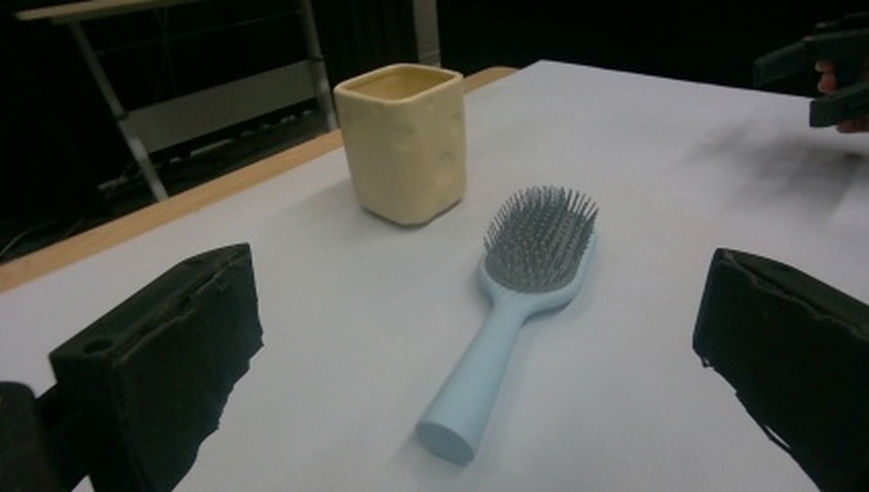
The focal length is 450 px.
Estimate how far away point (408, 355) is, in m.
0.273
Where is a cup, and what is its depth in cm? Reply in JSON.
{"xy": [400, 103], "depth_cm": 31.4}
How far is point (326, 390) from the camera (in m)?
0.256
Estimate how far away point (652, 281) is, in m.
0.309
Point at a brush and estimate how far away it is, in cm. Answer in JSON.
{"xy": [542, 234], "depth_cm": 30.6}
